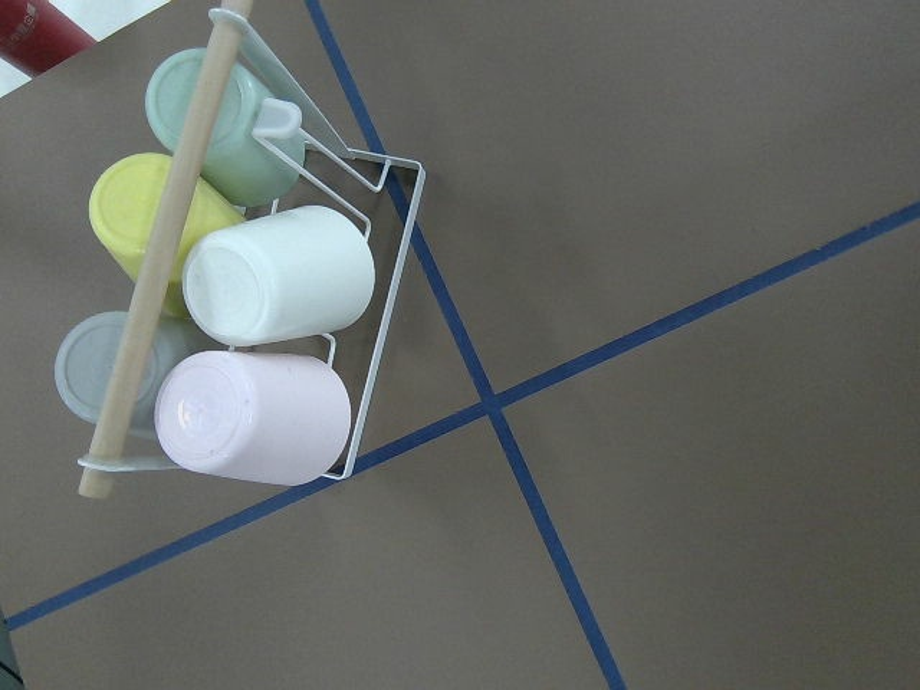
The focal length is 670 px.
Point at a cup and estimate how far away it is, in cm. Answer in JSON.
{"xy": [289, 273], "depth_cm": 32.7}
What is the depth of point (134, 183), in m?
0.337
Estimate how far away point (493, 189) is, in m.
0.471
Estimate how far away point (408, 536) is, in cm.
45.2
